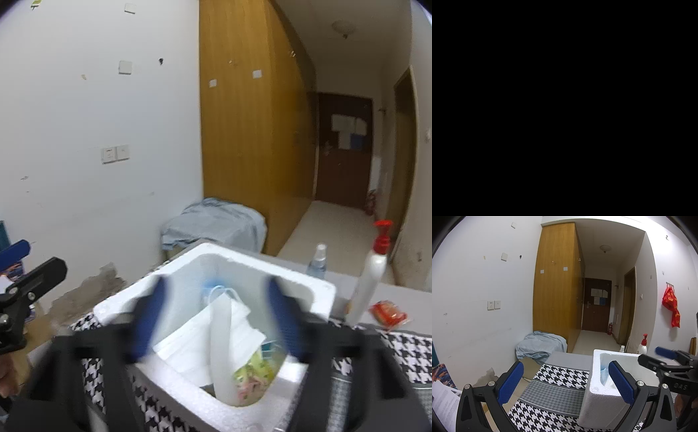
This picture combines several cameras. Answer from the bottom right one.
the houndstooth cloth at <558, 373> distance from viewpoint	41.9 centimetres
line length the houndstooth cloth at <558, 373> to the point at <564, 275>	131.5 centimetres
the point at <564, 275> camera depth	130.0 centimetres
the point at <558, 273> camera distance	130.7 centimetres
Euclidean distance the point at <505, 264> to the box at <598, 398>	126.0 centimetres
